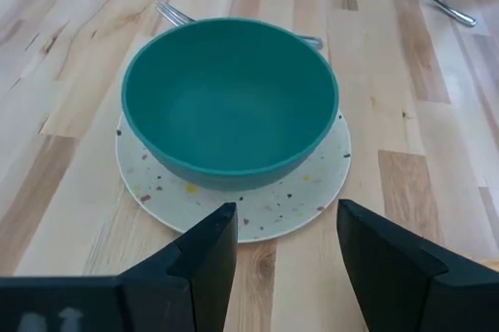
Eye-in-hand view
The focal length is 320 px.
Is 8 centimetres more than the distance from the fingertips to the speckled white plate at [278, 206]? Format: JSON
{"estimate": false}
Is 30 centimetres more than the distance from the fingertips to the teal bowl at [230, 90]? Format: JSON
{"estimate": true}
